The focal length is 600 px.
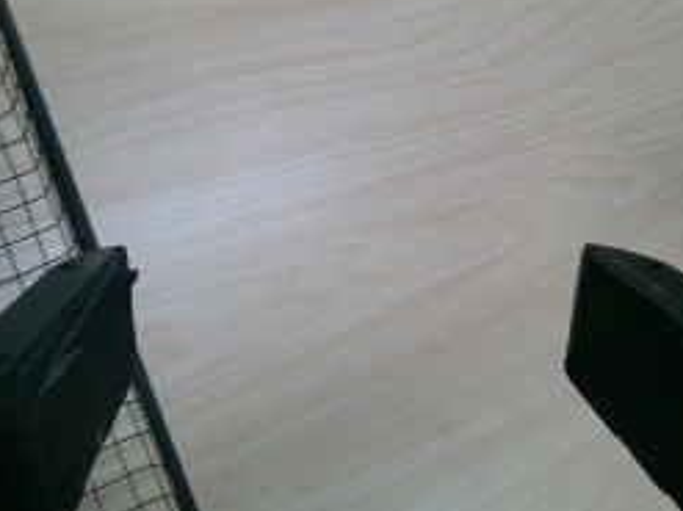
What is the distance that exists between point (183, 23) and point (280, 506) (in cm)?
25.4

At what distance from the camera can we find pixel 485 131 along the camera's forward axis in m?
0.38

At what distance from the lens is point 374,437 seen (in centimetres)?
31.3

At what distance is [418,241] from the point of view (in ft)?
1.13

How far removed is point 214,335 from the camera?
29.2 cm

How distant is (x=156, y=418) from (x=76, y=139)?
0.589 ft

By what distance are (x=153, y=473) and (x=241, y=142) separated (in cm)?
17.1

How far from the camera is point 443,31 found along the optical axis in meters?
0.38

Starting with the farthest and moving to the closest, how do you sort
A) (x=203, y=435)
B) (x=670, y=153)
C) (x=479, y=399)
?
(x=670, y=153)
(x=479, y=399)
(x=203, y=435)

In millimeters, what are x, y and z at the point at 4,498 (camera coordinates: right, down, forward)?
(-37, 26, 63)

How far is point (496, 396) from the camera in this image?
343mm

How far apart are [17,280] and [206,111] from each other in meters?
0.13

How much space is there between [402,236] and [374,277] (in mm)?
30

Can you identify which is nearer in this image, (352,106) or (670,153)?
(352,106)

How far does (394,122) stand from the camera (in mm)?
354

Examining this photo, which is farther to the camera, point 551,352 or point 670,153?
point 670,153

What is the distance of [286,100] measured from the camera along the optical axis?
1.083 feet

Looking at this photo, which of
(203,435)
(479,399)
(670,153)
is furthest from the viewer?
(670,153)

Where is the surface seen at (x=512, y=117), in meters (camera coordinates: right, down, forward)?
(0.108, -0.088, 0.388)

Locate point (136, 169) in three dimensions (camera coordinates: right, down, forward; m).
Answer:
(-0.103, -0.043, 0.293)

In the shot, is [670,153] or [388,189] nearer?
[388,189]

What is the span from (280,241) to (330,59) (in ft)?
0.37

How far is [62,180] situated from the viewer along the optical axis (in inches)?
6.54
